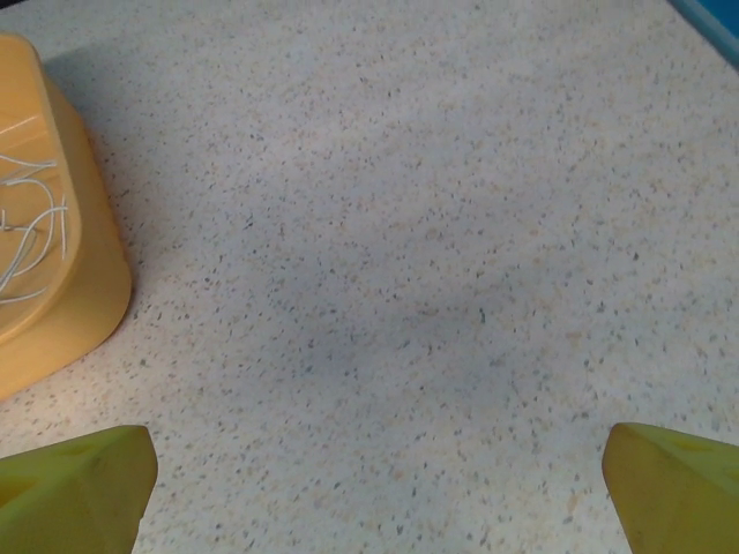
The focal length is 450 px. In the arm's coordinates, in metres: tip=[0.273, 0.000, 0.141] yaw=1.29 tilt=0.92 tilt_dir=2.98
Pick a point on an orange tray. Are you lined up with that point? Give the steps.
Orange tray: at (81, 289)
Going straight down, the gripper lands at: (421, 478)
Gap right in the picture ≈ -0.159 m
Gap up in the picture ≈ 0.084 m
Picture right, in the arm's axes = (cos(yaw), sin(yaw)) = (cos(1.29), sin(1.29)) = (0.277, 0.961)
Picture up, in the arm's axes = (-sin(yaw), cos(yaw)) = (-0.961, 0.277)
Move = gap right × picture right + gap up × picture up = -0.159 × (0.277, 0.961) + 0.084 × (-0.961, 0.277) = (-0.125, -0.130) m
Goal = tip + move = (0.273, 0.000) + (-0.125, -0.130) = (0.148, -0.130) m
Length of the move = √((-0.125)² + (-0.130)²) = 0.180 m
Lined up (within 0.02 m)? 0.180 ≥ 0.02, so no
